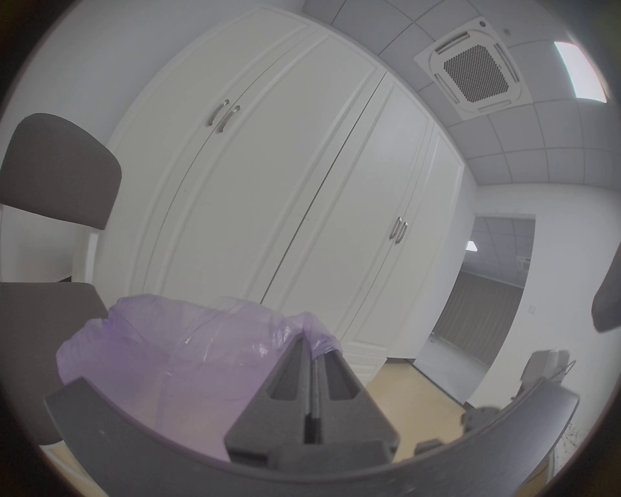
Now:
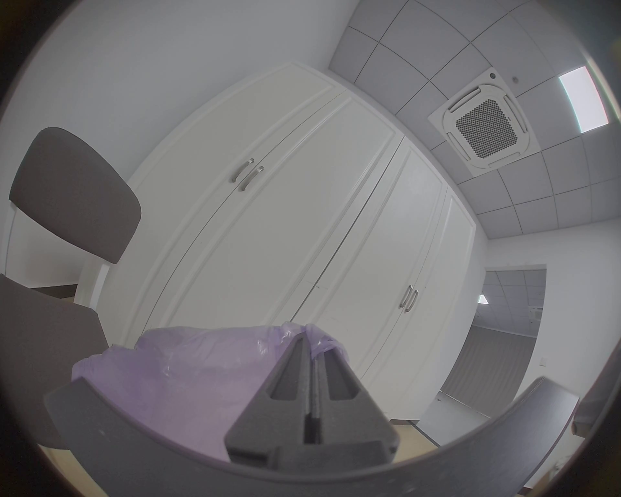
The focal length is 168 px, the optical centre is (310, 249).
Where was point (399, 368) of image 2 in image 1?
[394, 300]
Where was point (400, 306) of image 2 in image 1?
[390, 237]
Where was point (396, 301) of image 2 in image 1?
[386, 233]
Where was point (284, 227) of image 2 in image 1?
[267, 162]
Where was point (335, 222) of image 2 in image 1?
[318, 154]
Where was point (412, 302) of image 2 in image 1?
[402, 233]
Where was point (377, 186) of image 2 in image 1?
[360, 119]
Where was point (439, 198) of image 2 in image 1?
[425, 134]
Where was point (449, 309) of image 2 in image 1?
[438, 244]
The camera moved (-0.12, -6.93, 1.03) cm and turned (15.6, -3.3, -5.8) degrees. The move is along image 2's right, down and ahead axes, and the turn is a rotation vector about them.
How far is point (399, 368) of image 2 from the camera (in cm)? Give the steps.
In image 1: (394, 300)
Lens distortion: too large to triangulate
Depth ≈ 61.5 cm
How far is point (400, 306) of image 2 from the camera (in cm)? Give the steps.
In image 1: (390, 237)
Lens distortion: too large to triangulate
Depth ≈ 62.6 cm
